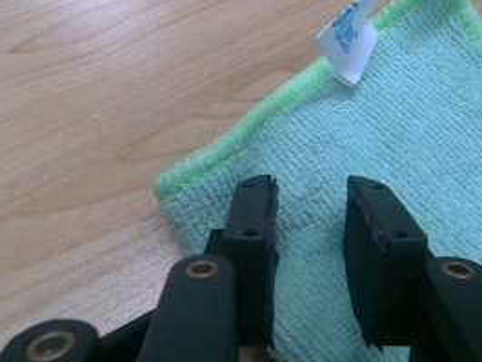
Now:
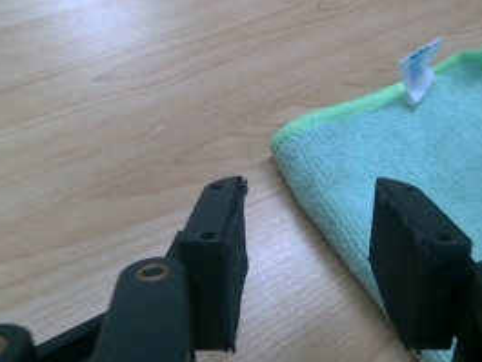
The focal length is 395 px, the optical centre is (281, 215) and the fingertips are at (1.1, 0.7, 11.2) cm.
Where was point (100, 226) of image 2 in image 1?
[12, 258]
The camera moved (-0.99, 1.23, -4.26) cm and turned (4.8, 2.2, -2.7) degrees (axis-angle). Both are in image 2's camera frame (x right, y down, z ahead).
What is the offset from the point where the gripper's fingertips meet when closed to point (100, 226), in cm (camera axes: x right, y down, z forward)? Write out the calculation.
Same point in image 1: (12, 258)
Lens distortion: small
Without the rotation = (12, 258) rotated by (-4.8, -2.2, 2.7) degrees = (-17, 280)
Shift in x = -17 - 100 = -117 px
Pixels from centre = -17 - 281 = -298 px
Depth = (focal length * move right - pixels from centre * move ahead) / shift = (395 * (-0.99) - (-298) * (-4.26)) / (-117) = (-391.05 - 1269.48) / (-117) = -1660.53 / (-117) = 14.2 cm
Right of the camera = (x - centre x) * depth / focal length = (100 - 281) * 14.2 / 395 = -6.5 cm
Down from the camera = (y - centre y) * depth / focal length = (226 - 215) * 14.2 / 395 = 0.4 cm
From the fingertips = (right, down, depth) - fingertips = (-6.5, 0.4, 14.2) - (1.1, 0.7, 11.2) = (-7.6, -0.3, 3.0) cm
Between the fingers? no
